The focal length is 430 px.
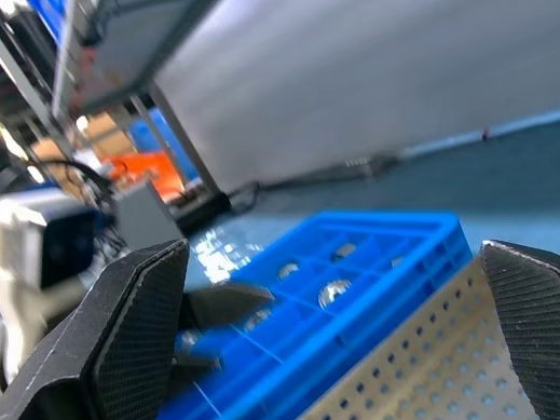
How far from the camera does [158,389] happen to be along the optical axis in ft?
0.256

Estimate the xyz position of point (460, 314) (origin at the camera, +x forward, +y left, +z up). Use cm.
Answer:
(31.3, -13.4, -7.8)

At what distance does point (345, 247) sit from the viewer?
1.519 ft

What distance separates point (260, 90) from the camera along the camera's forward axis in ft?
3.225

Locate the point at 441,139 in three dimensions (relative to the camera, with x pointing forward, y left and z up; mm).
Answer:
(711, -271, 117)

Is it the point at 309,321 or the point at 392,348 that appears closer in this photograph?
the point at 392,348

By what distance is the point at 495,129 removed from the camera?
64.1cm

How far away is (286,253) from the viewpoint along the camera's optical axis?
521 mm

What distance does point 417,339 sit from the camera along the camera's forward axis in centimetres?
29.5

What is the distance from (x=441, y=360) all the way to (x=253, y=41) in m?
0.792

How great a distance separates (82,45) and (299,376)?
62.7 centimetres

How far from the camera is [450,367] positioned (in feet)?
0.939

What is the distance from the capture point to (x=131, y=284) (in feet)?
0.243

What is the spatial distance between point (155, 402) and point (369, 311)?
24.4 centimetres

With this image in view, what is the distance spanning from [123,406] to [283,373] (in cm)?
22.4

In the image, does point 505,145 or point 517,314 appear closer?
point 517,314

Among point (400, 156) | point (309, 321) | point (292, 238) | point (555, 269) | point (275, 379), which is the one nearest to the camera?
point (555, 269)

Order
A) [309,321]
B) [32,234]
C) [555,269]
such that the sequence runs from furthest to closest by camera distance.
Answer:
[309,321] → [32,234] → [555,269]

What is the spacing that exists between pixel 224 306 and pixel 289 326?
0.141m

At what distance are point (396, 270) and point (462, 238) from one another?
0.070m

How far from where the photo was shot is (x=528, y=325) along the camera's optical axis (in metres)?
0.084

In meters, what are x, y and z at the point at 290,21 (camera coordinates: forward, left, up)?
(0.808, -0.021, 0.355)

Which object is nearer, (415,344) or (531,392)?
(531,392)
